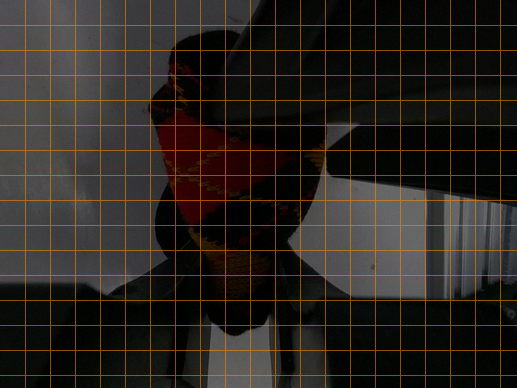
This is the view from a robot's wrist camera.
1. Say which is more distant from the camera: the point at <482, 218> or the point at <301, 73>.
The point at <482, 218> is further away.
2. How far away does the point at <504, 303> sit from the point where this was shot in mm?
Roughly 252 millimetres from the viewpoint.
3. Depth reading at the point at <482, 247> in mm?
Maybe 238 millimetres.
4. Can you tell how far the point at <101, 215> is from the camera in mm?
Around 134 millimetres.
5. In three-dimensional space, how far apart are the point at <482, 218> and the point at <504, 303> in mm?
Approximately 81 millimetres.
